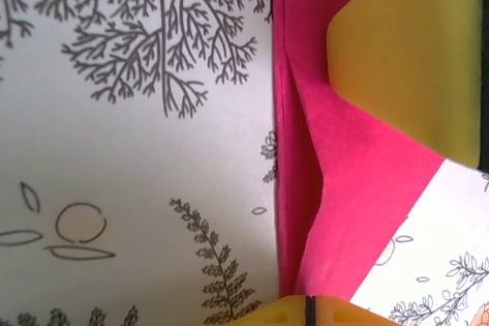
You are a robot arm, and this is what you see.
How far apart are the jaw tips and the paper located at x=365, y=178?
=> 35 mm
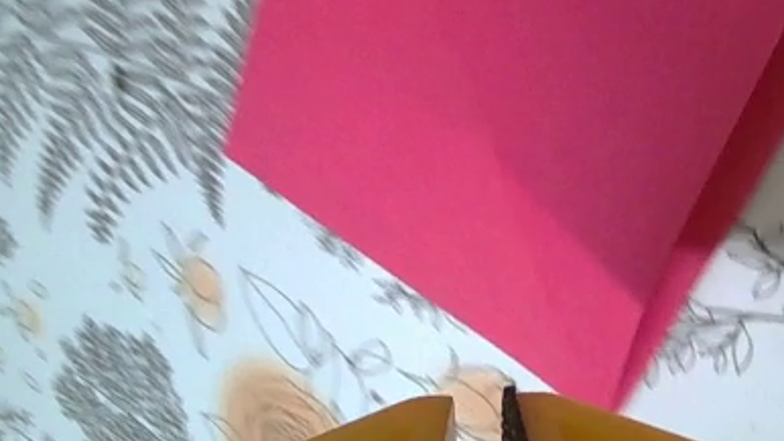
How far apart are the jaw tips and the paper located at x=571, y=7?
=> 59 mm
